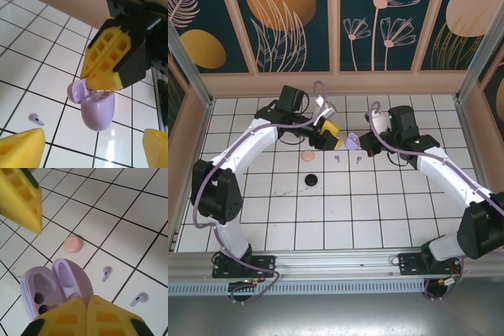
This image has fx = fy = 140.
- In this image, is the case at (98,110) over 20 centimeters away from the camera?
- No.
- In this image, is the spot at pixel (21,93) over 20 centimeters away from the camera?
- Yes.
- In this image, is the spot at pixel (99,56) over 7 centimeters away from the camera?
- Yes.
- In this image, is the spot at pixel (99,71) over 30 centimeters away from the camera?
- No.
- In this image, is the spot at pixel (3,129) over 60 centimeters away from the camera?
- No.
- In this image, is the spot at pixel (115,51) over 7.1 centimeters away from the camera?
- Yes.
